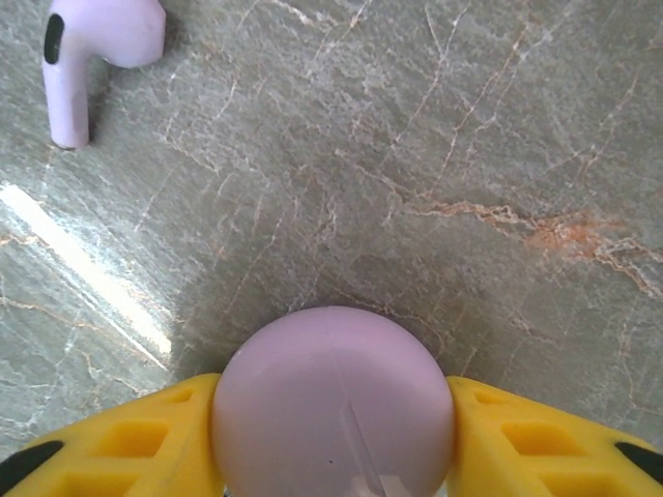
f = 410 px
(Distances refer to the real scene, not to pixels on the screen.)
the point at (226, 425) ↔ the point at (213, 34) distance	0.074 metres.
camera depth of the point at (213, 34)	0.077 metres.
the point at (639, 154) / the point at (31, 18) distance	0.123 metres.
range to the point at (639, 154)	0.083 metres.
line length the point at (297, 428) to the point at (381, 151)	0.056 metres.
depth to the point at (31, 18)	0.076 metres.
